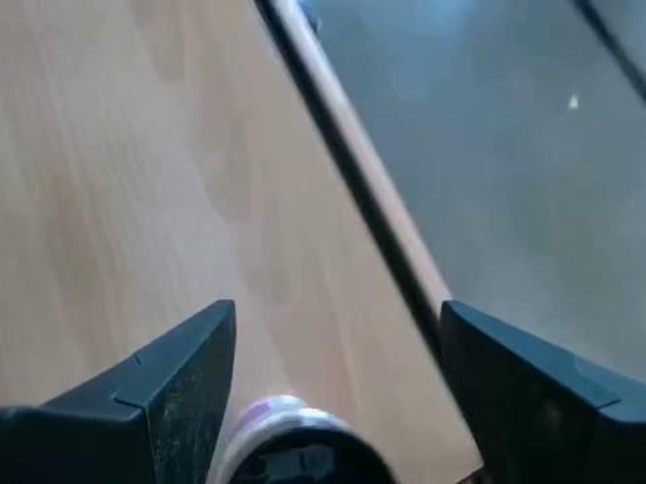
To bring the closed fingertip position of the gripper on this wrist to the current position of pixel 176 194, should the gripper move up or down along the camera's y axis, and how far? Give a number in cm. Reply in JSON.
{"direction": "up", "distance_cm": 4.4}

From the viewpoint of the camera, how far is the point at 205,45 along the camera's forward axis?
0.831 feet

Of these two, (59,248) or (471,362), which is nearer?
(471,362)

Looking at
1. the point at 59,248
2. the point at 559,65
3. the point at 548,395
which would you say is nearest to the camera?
the point at 548,395

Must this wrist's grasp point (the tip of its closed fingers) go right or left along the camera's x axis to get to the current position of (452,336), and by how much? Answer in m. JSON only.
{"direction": "right", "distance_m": 0.024}

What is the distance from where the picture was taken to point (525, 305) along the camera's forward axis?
1.20m

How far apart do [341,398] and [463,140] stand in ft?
4.05

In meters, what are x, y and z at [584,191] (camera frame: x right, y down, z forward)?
(0.783, -0.152, 1.343)

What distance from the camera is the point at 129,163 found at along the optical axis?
0.22m

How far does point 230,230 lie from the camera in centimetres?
22.4

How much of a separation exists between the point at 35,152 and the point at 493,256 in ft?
3.88

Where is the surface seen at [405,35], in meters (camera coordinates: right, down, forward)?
(0.259, -0.653, 1.386)

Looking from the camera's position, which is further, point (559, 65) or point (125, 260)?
point (559, 65)

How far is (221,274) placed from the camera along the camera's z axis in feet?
0.71

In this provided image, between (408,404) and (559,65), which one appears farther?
(559,65)

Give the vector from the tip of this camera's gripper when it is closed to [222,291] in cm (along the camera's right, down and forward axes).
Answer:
(-5.5, 0.6, 10.5)

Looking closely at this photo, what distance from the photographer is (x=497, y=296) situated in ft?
3.91

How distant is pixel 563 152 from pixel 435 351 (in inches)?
53.69

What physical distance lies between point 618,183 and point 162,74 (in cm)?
151.0

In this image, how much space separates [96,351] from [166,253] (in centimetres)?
5.6

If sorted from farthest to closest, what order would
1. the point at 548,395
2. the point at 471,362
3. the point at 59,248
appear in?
the point at 59,248 → the point at 471,362 → the point at 548,395

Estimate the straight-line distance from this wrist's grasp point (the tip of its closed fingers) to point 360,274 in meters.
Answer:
0.12

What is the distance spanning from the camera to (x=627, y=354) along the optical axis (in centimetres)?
121.5

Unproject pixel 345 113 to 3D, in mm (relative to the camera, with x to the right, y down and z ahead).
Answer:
(15, -88, 301)

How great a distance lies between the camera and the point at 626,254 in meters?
1.31

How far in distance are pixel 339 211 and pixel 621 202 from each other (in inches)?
56.44

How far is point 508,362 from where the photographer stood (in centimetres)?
7.8
